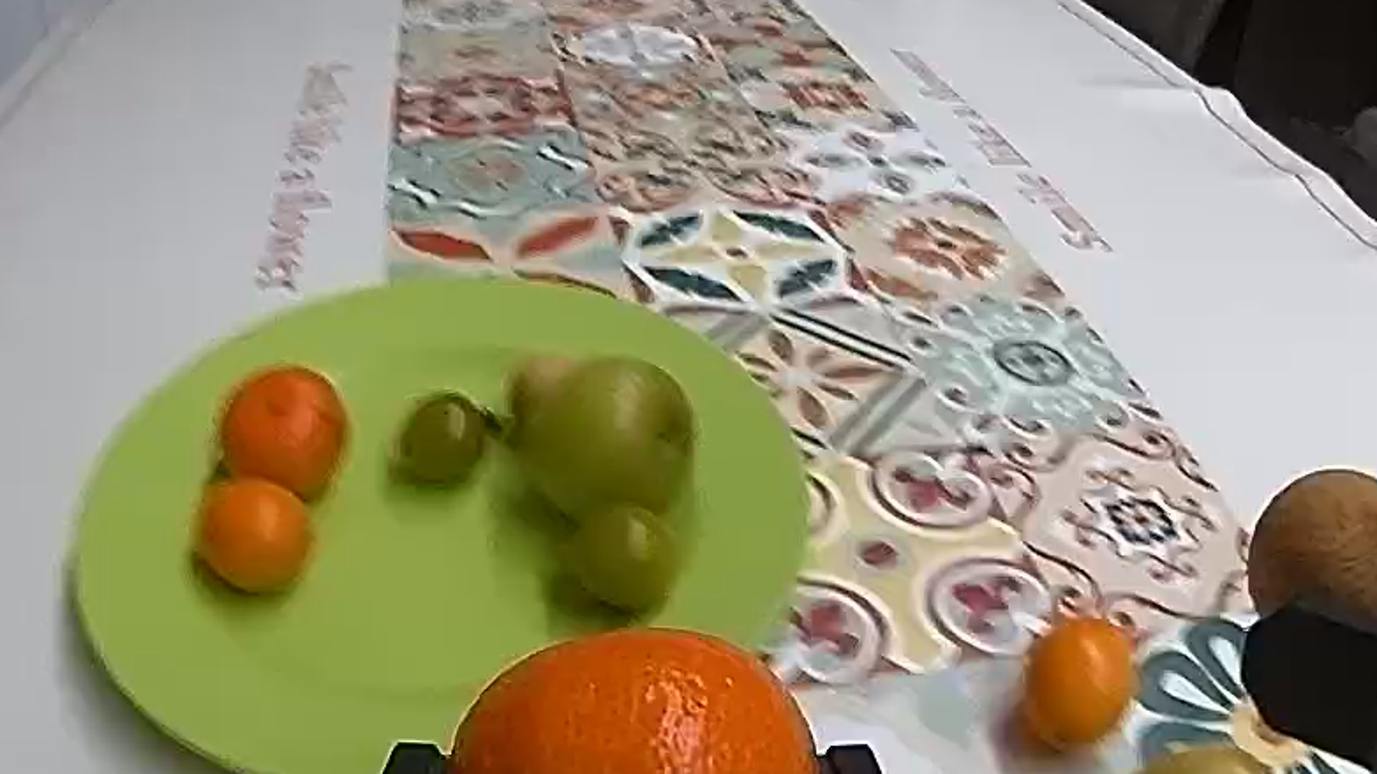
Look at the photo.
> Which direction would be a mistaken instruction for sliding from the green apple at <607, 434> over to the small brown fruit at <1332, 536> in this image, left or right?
left
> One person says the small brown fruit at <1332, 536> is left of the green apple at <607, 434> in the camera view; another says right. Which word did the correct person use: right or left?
right
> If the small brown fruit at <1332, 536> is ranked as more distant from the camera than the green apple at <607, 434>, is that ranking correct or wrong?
wrong
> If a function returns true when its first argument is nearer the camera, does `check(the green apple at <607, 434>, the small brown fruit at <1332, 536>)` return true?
no
